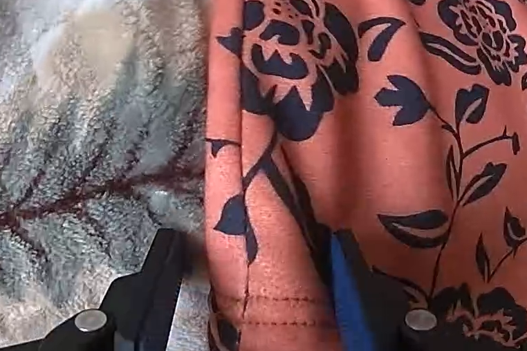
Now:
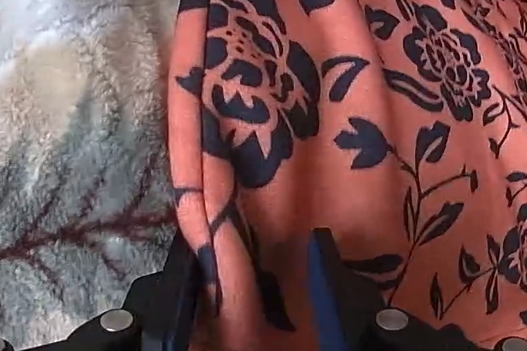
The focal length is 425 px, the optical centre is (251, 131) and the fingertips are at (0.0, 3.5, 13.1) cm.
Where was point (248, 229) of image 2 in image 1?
[291, 181]
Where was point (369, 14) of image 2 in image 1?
out of view
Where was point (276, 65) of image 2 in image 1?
[314, 25]
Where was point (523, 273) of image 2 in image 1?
out of view
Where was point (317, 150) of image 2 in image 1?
[358, 106]
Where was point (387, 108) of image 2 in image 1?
[425, 68]
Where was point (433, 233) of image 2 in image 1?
[477, 193]
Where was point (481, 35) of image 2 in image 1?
[515, 3]
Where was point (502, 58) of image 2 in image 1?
out of view
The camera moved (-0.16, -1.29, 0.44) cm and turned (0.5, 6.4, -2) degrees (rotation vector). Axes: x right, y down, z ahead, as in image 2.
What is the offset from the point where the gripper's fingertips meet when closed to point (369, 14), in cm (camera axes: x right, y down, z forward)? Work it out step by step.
Same point in image 1: out of view, so can't triangulate
Depth ≈ 18.2 cm
Right of the camera ≈ 5.3 cm
Down from the camera ≈ -5.3 cm
From the fingertips = (right, down, depth) - fingertips = (5.3, -5.3, 18.2) - (0.0, 3.5, 13.1) = (5.3, -8.8, 5.1) cm
Between the fingers? no
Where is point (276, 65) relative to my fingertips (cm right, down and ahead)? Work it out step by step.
Same point in image 1: (314, 25)
Lens distortion: too large to triangulate
Depth ≈ 13.6 cm
Right of the camera = (x - centre x) × depth / focal length = (276 - 251) × 13.6 / 425 = 0.8 cm
Down from the camera = (y - centre y) × depth / focal length = (65 - 131) × 13.6 / 425 = -2.1 cm
From the fingertips = (right, down, depth) - fingertips = (0.8, -2.1, 13.6) - (0.0, 3.5, 13.1) = (0.8, -5.6, 0.5) cm
Between the fingers? no
